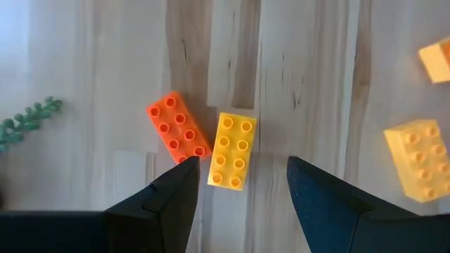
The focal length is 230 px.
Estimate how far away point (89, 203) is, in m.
0.227
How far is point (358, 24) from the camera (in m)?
0.203
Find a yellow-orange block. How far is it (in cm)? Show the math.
Location: (415, 139)
Endpoints: (409, 123), (434, 199)
Apparent size = √((434 - 409)² + (199 - 123)²) = 80 px
True size ≈ 6.7 cm
Distance = focal length · true size / apparent size = 230 · 6.7 / 80 = 19.3 cm
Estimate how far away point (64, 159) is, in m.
0.225
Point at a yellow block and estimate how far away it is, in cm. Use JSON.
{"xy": [433, 53], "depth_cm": 18.8}
